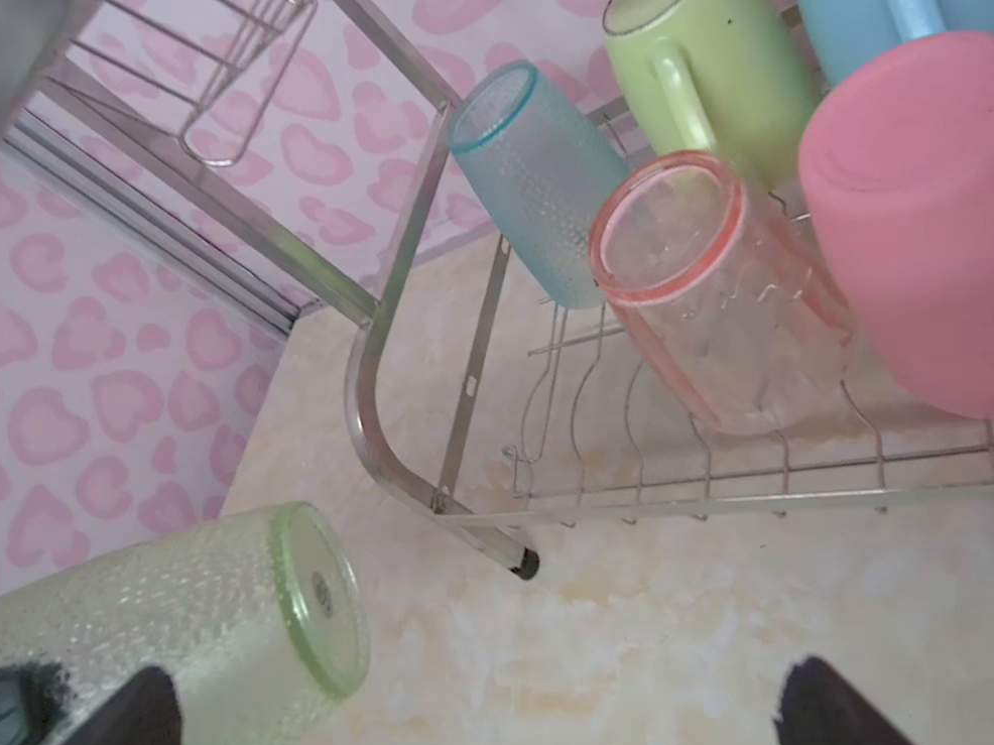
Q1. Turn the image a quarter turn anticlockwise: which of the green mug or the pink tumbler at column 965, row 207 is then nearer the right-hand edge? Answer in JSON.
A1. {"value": "the pink tumbler"}

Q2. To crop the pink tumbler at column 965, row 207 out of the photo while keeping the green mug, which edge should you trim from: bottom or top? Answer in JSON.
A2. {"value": "bottom"}

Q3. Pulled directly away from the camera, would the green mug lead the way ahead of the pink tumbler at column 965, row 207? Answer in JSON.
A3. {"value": "yes"}

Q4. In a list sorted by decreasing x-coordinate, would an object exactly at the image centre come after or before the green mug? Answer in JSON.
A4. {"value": "after"}

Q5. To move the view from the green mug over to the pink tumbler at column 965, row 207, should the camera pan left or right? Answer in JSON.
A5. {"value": "right"}

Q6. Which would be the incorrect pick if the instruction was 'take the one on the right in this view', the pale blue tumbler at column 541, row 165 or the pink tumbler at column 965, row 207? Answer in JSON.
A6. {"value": "the pale blue tumbler"}

